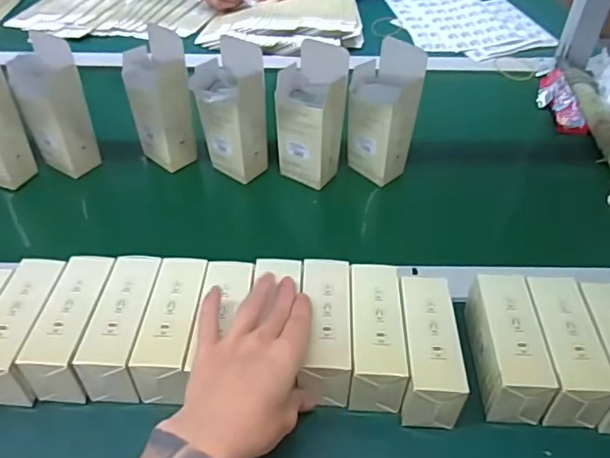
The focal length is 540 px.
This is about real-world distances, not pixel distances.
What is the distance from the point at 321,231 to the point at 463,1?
57.3cm

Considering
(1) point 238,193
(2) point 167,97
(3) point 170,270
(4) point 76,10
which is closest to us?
(3) point 170,270

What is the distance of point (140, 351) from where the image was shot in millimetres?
416

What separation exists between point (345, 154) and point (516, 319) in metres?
0.294

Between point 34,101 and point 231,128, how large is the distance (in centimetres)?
21.4

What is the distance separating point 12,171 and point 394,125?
43.6 centimetres

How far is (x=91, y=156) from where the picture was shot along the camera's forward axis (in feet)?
2.123

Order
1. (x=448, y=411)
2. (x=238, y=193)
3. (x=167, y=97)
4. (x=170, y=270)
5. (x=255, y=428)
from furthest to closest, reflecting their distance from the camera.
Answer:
(x=238, y=193) → (x=167, y=97) → (x=170, y=270) → (x=448, y=411) → (x=255, y=428)

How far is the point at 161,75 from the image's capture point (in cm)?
59.2

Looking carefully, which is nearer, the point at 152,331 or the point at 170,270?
the point at 152,331

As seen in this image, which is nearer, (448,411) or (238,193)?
(448,411)

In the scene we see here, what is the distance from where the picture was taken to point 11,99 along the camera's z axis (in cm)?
58.4

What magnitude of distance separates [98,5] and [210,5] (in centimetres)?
19.8

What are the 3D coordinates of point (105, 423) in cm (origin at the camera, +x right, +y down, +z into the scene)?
(-16.6, 16.3, 45.2)

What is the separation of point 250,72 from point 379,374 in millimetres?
340

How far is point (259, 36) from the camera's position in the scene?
84.9cm

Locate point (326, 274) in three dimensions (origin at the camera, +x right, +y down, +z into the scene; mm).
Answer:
(18, 40, 474)

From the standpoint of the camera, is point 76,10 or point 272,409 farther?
point 76,10

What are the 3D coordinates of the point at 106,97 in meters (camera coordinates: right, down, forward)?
(-0.228, -0.151, 0.619)

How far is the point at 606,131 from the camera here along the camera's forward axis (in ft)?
2.226

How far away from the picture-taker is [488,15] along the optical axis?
929 millimetres

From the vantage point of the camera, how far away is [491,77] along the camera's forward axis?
0.795m

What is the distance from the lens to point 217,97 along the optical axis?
56.1cm
